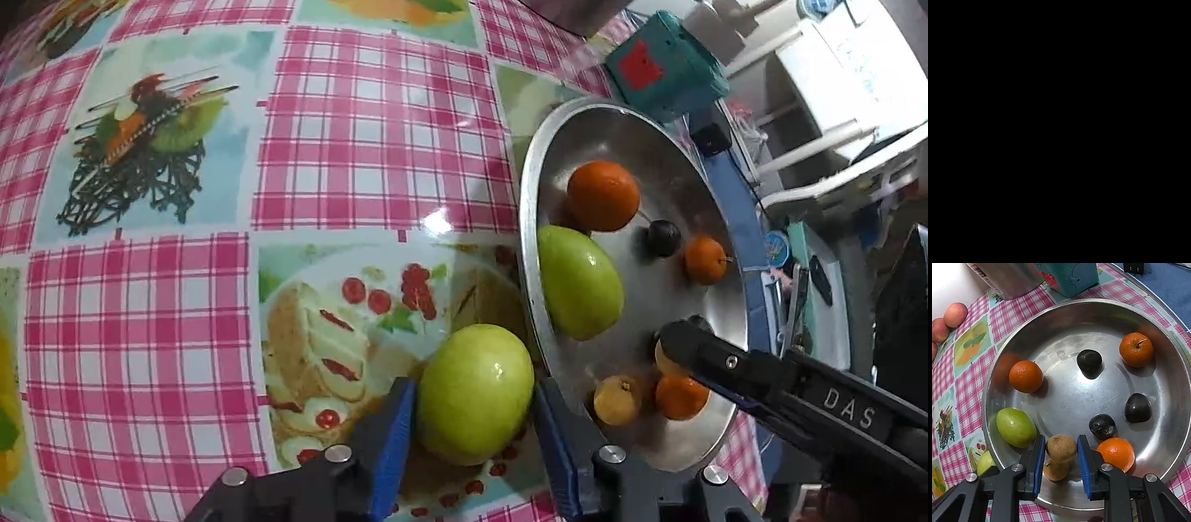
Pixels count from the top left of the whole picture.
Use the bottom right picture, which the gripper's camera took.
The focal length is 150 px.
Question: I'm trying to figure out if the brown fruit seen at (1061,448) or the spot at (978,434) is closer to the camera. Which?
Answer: The brown fruit seen at (1061,448) is closest.

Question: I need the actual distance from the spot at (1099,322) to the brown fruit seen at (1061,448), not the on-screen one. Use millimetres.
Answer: It's about 150 mm.

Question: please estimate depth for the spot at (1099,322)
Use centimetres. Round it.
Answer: The depth is 17 cm.

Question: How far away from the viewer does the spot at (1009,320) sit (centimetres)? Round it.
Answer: I'd estimate 24 cm.

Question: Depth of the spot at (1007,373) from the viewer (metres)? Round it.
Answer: About 0.19 m.

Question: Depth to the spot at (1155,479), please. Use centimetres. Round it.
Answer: Approximately 6 cm.

